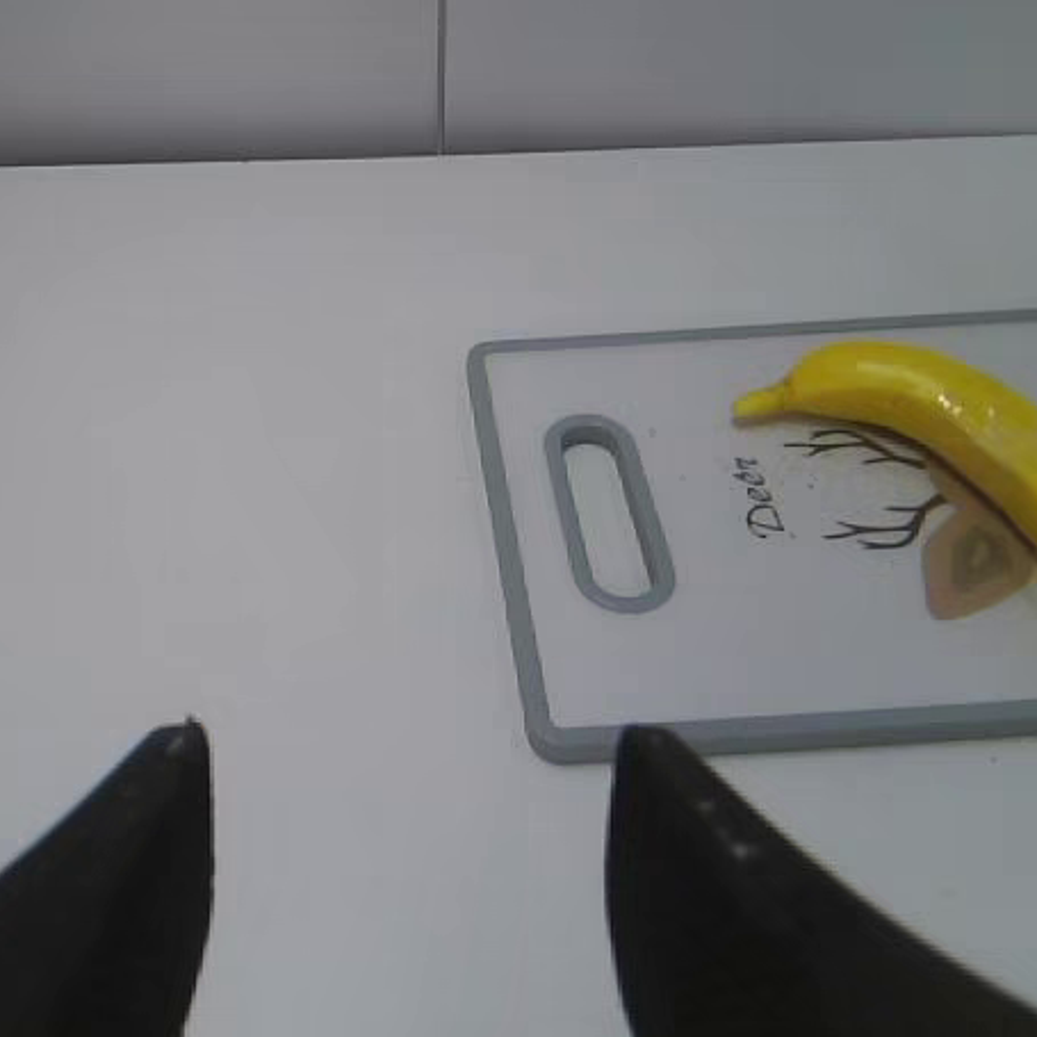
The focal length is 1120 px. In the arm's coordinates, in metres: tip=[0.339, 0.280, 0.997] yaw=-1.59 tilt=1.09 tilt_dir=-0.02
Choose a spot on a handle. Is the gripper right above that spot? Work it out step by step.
Handle: pixel (573, 431)
Spot straight below the gripper: below the image
Offset right in the image ≈ 0.079 m
Offset up in the image ≈ 0.309 m
Image right, in the arm's axes = (cos(yaw), sin(yaw)) = (cos(-1.59), sin(-1.59)) = (-0.019, -1.000)
Image up, in the arm's axes = (-sin(yaw), cos(yaw)) = (1.000, -0.019)
Move = offset right * image right + offset up * image up = 0.079 * (-0.019, -1.000) + 0.309 * (1.000, -0.019) = (0.307, -0.085) m
Goal = tip + move = (0.339, 0.280) + (0.307, -0.085) = (0.646, 0.195) m
Length of the move = sqrt(0.307^2 + (-0.085)^2) = 0.319 m
Lined up (within 0.02 m)? 0.319 >= 0.02, so no
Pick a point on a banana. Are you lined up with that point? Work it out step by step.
Banana: pixel (983, 427)
Spot straight below the gripper: below the image
Offset right in the image ≈ 0.236 m
Offset up in the image ≈ 0.276 m
Image right, in the arm's axes = (cos(yaw), sin(yaw)) = (cos(-1.59), sin(-1.59)) = (-0.019, -1.000)
Image up, in the arm's axes = (-sin(yaw), cos(yaw)) = (1.000, -0.019)
Move = offset right * image right + offset up * image up = 0.236 * (-0.019, -1.000) + 0.276 * (1.000, -0.019) = (0.272, -0.241) m
Goal = tip + move = (0.339, 0.280) + (0.272, -0.241) = (0.611, 0.039) m
Length of the move = sqrt(0.272^2 + (-0.241)^2) = 0.363 m
Lined up (within 0.02 m)? 0.363 >= 0.02, so no
